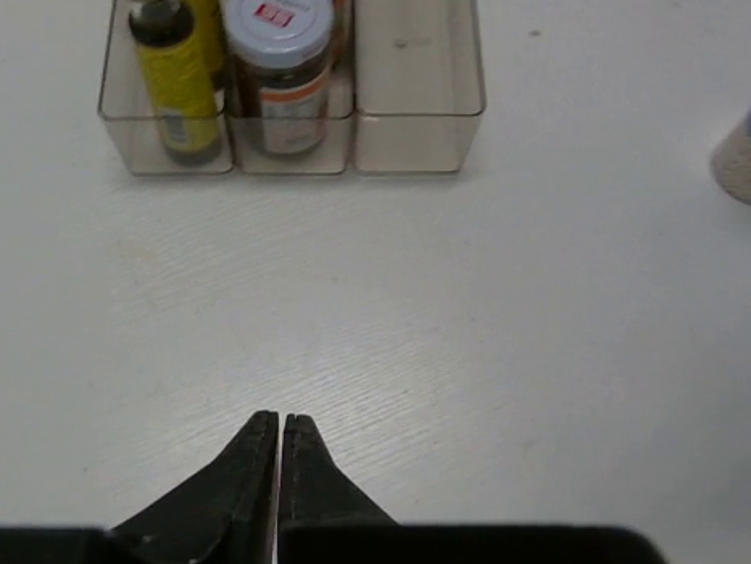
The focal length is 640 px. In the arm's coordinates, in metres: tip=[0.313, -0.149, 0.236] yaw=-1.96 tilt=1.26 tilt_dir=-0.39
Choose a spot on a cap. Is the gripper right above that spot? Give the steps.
Cap: at (277, 12)
Where the gripper would land: (297, 531)
Gap right in the picture: about -0.011 m
Gap up in the picture: about 0.273 m
Picture right, in the arm's axes = (cos(yaw), sin(yaw)) = (cos(-1.96), sin(-1.96)) = (-0.379, -0.925)
Picture up, in the arm's axes = (-sin(yaw), cos(yaw)) = (0.925, -0.379)
Move = gap right * picture right + gap up * picture up = -0.011 * (-0.379, -0.925) + 0.273 * (0.925, -0.379) = (0.257, -0.093) m
Goal = tip + move = (0.313, -0.149) + (0.257, -0.093) = (0.570, -0.242) m
Length of the move = sqrt(0.257^2 + (-0.093)^2) = 0.273 m
Lined up (within 0.02 m)? 0.273 >= 0.02, so no
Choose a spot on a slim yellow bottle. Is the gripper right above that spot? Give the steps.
Slim yellow bottle: at (171, 53)
Where the gripper would land: (297, 531)
Gap right in the picture: about -0.070 m
Gap up in the picture: about 0.246 m
Picture right, in the arm's axes = (cos(yaw), sin(yaw)) = (cos(-1.96), sin(-1.96)) = (-0.379, -0.925)
Picture up, in the arm's axes = (-sin(yaw), cos(yaw)) = (0.925, -0.379)
Move = gap right * picture right + gap up * picture up = -0.070 * (-0.379, -0.925) + 0.246 * (0.925, -0.379) = (0.254, -0.028) m
Goal = tip + move = (0.313, -0.149) + (0.254, -0.028) = (0.567, -0.177) m
Length of the move = sqrt(0.254^2 + (-0.028)^2) = 0.256 m
Lined up (within 0.02 m)? 0.256 >= 0.02, so no
